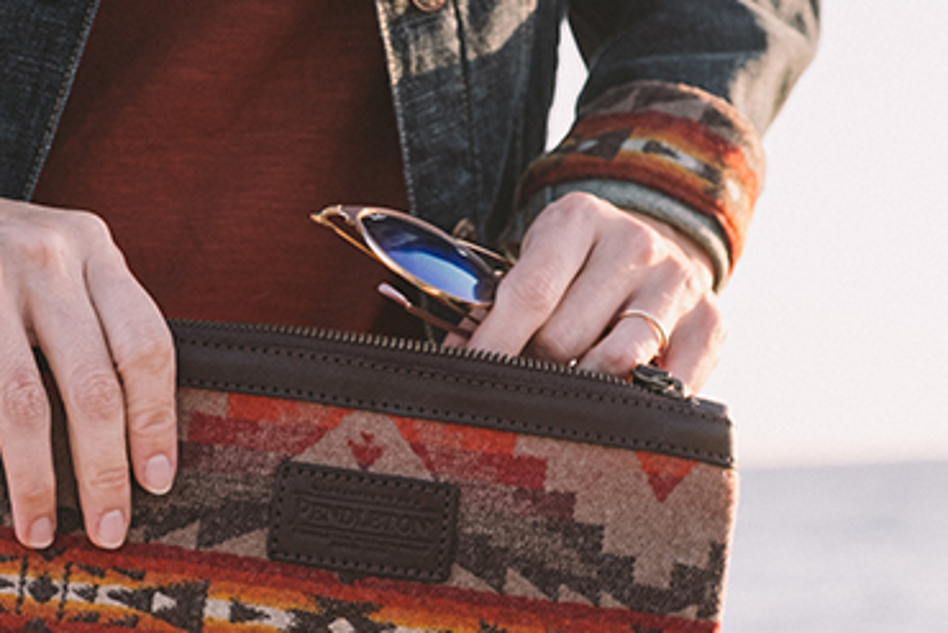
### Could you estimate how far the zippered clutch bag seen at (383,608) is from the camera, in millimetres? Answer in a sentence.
The camera is separated from the zippered clutch bag seen at (383,608) by 615 millimetres.

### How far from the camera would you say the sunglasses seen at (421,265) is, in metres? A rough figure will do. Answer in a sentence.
The sunglasses seen at (421,265) sits 0.66 metres from the camera.

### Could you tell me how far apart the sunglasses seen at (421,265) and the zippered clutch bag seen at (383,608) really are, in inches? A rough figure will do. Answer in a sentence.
The 3D distance between the sunglasses seen at (421,265) and the zippered clutch bag seen at (383,608) comes to 4 inches.

